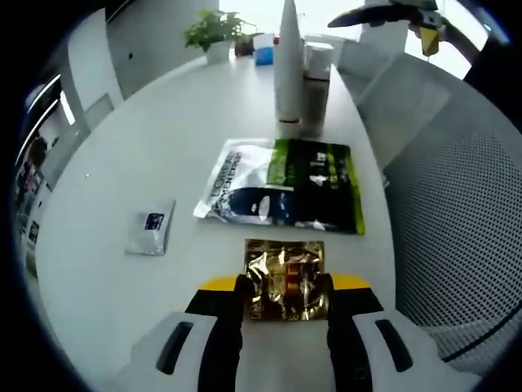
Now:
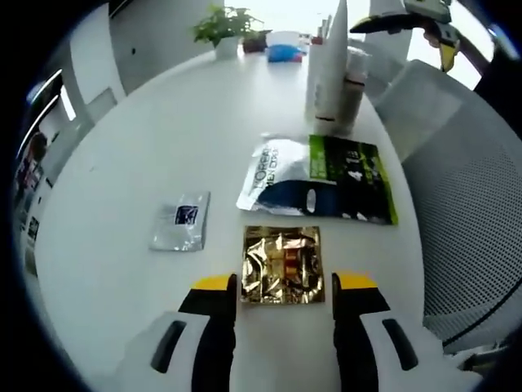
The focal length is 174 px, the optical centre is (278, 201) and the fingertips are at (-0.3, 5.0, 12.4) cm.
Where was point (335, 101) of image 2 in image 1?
[295, 102]
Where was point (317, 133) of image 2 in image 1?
[283, 137]
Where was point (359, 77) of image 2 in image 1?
[321, 74]
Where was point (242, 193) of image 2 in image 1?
[200, 201]
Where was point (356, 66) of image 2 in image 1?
[317, 62]
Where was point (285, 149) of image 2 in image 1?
[248, 156]
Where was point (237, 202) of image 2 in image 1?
[195, 210]
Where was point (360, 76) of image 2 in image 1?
[323, 72]
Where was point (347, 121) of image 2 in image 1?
[315, 122]
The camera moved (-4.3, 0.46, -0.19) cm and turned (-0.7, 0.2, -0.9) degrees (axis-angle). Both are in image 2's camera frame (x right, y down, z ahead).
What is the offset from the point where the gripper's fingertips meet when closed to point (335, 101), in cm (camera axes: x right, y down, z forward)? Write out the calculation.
Same point in image 1: (295, 102)
Lens distortion: too large to triangulate
Estimated depth ≈ 16.0 cm
Right of the camera ≈ 6.3 cm
Down from the camera ≈ -10.9 cm
From the fingertips = (right, down, depth) - fingertips = (6.3, -10.9, 16.0) - (-0.3, 5.0, 12.4) = (6.6, -15.9, 3.6) cm
Between the fingers? no
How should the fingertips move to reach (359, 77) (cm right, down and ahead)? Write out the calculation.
Same point in image 1: (321, 74)
Lens distortion: too large to triangulate
Estimated depth ≈ 14.0 cm
Right of the camera ≈ 9.0 cm
Down from the camera ≈ -13.6 cm
From the fingertips = (right, down, depth) - fingertips = (9.0, -13.6, 14.0) - (-0.3, 5.0, 12.4) = (9.3, -18.6, 1.6) cm
Between the fingers? no
